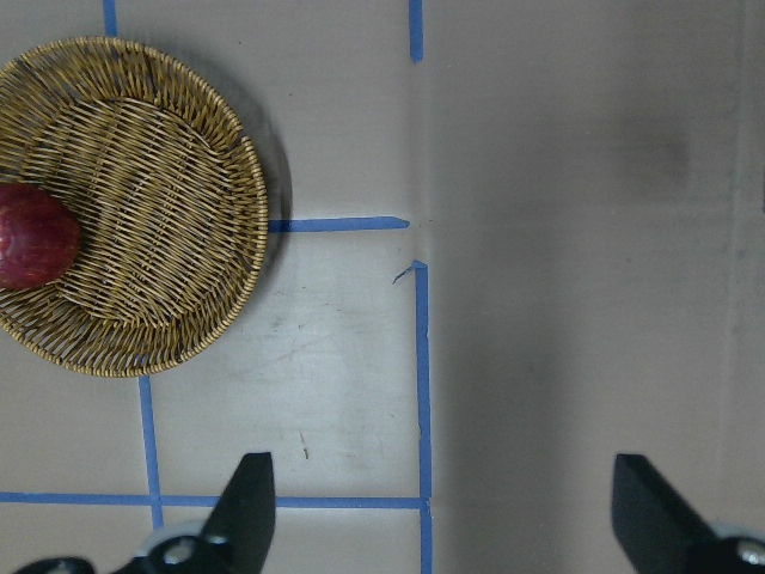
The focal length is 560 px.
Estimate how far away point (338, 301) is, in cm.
44.5
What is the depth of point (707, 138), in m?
0.41
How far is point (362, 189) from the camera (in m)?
0.43
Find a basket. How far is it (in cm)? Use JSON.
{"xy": [110, 124], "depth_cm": 42.7}
